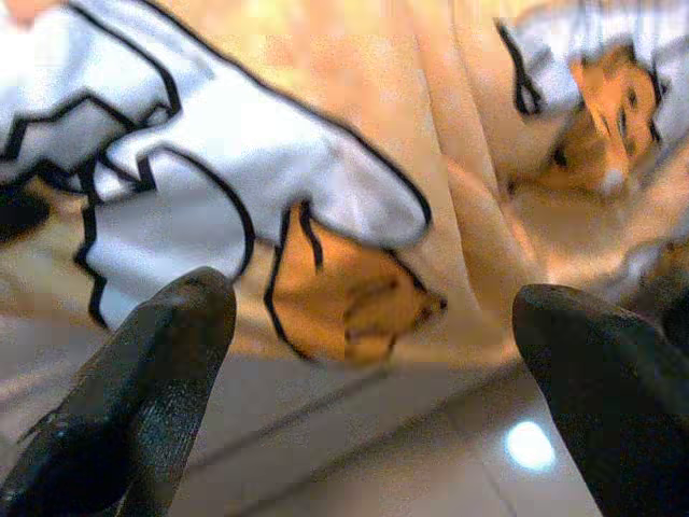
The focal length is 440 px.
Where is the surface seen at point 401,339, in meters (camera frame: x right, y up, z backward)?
(0.045, -0.066, -0.345)

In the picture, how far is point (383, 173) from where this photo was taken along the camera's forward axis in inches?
10.21

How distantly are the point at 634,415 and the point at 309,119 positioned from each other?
22.2 cm

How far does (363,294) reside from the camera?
299mm

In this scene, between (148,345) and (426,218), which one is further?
(426,218)

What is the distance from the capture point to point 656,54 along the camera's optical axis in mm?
314

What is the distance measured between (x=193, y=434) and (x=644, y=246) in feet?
1.491

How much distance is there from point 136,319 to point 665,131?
0.408 meters

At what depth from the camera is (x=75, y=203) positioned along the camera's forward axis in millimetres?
226

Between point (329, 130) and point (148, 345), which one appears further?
point (329, 130)

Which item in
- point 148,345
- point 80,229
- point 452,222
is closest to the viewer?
point 148,345

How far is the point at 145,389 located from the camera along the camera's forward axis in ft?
0.203

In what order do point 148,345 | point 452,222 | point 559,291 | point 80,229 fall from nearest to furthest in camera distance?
point 148,345, point 559,291, point 80,229, point 452,222

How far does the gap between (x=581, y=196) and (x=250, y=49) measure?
266 mm

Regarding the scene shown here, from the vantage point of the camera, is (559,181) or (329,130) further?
(559,181)

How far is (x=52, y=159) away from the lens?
0.214m

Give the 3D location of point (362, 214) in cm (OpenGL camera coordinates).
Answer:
(1.1, 2.5, -26.6)

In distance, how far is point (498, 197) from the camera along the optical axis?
30.9 cm

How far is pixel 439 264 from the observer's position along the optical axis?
0.973 feet

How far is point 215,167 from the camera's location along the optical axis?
24.1 centimetres

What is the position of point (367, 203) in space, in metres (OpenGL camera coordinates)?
(0.014, 0.032, -0.265)

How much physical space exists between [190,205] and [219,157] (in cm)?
3.1

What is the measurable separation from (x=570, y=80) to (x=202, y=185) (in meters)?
0.231
